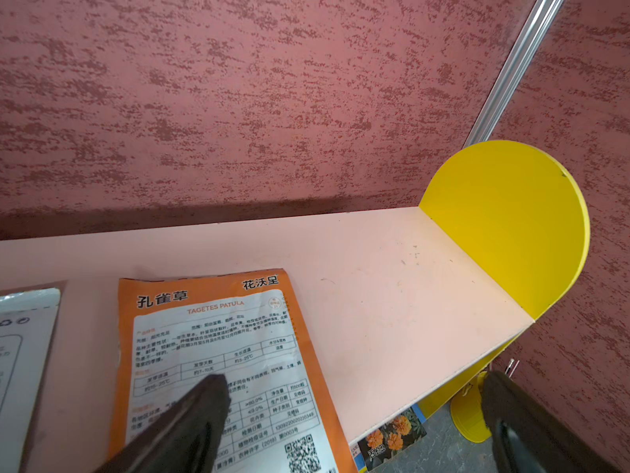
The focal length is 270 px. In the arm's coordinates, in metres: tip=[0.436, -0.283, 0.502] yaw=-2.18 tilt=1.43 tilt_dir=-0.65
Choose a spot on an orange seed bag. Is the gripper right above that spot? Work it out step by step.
Orange seed bag: pixel (223, 359)
Spot straight below the gripper: (311, 464)
Offset right in the image ~ -0.060 m
Offset up in the image ~ 0.042 m
Image right, in the arm's axes = (cos(yaw), sin(yaw)) = (cos(-2.18), sin(-2.18)) = (-0.572, -0.820)
Image up, in the arm's axes = (-sin(yaw), cos(yaw)) = (0.820, -0.572)
Move = offset right * image right + offset up * image up = -0.060 * (-0.572, -0.820) + 0.042 * (0.820, -0.572) = (0.069, 0.025) m
Target = tip + move = (0.436, -0.283) + (0.069, 0.025) = (0.505, -0.258) m
Distance to move = sqrt(0.069**2 + 0.025**2) = 0.073 m
Lined up (within 0.02 m)? 0.073 >= 0.02, so no
